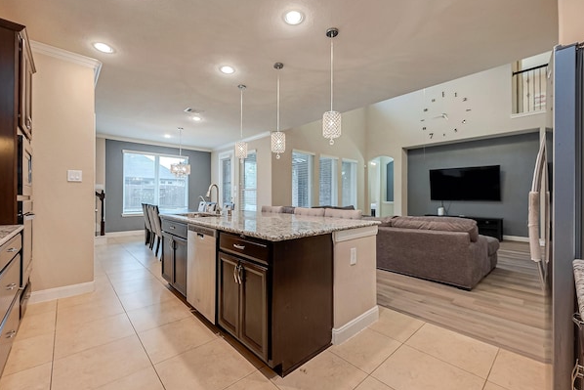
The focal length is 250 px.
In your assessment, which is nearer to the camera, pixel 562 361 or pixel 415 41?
pixel 562 361

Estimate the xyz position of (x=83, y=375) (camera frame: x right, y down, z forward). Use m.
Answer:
(-1.29, 1.12, 1.54)

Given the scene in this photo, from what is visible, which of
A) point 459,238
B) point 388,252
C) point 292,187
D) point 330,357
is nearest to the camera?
point 330,357

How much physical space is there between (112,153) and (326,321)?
22.3 ft

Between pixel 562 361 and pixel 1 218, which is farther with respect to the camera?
pixel 1 218

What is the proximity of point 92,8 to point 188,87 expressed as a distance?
150cm

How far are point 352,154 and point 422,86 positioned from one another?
14.9 ft

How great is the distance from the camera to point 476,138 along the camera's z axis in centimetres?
628

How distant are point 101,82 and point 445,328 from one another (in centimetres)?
474

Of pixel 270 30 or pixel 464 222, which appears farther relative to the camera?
pixel 464 222

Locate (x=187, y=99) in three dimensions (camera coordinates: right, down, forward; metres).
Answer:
(-1.61, -1.48, 3.88)

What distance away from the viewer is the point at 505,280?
334 centimetres

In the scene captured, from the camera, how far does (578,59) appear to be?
1011mm

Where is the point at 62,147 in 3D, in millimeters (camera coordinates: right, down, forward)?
(-2455, -511, 2649)

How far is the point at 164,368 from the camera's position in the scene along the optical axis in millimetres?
1629

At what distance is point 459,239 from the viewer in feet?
9.85

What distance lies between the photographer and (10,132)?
1852 mm

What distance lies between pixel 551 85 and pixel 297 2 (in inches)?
65.9

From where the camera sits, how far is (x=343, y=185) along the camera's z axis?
313 inches

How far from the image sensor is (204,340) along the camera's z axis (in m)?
1.96

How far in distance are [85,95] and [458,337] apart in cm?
430

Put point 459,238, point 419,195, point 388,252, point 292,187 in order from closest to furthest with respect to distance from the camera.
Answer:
point 459,238 < point 388,252 < point 292,187 < point 419,195

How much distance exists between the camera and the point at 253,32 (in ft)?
7.50
